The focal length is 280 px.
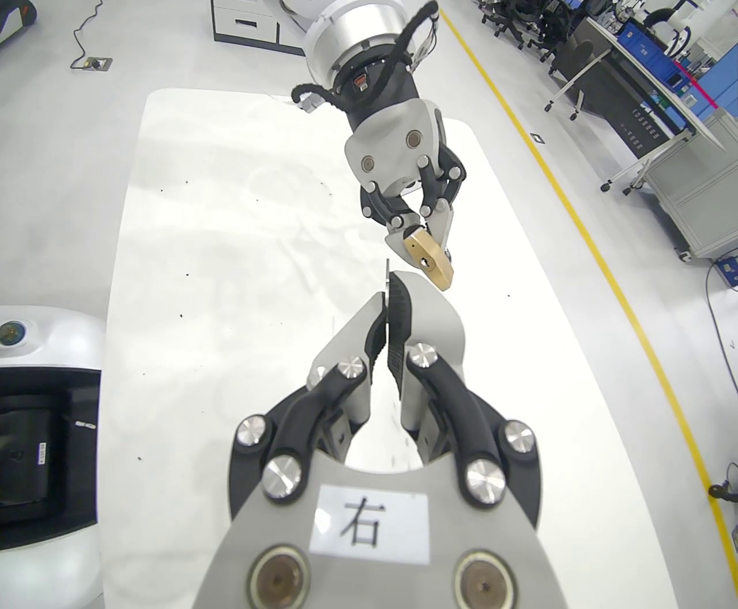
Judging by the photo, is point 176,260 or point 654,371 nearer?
point 176,260

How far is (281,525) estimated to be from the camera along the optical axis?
0.057 metres

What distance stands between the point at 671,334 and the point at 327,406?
2554 mm

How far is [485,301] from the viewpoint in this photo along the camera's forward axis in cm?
39.7

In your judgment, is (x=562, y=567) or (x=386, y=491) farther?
(x=562, y=567)

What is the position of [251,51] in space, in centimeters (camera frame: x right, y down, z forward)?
(-80.0, -157.7, 168.9)

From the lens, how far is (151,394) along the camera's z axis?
252 mm

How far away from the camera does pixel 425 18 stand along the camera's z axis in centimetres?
15.5

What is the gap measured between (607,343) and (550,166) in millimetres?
1461

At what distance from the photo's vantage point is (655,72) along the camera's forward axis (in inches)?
76.09

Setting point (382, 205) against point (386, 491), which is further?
point (382, 205)

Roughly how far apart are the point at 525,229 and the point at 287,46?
6.538ft

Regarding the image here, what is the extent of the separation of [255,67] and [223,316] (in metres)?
2.033

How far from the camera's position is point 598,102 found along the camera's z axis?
246.0cm

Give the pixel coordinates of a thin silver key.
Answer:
(387, 276)

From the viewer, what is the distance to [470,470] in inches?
2.40

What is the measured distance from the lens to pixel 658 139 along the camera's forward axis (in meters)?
2.031

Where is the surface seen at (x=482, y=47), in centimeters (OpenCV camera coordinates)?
(124.7, -278.6, 295.8)
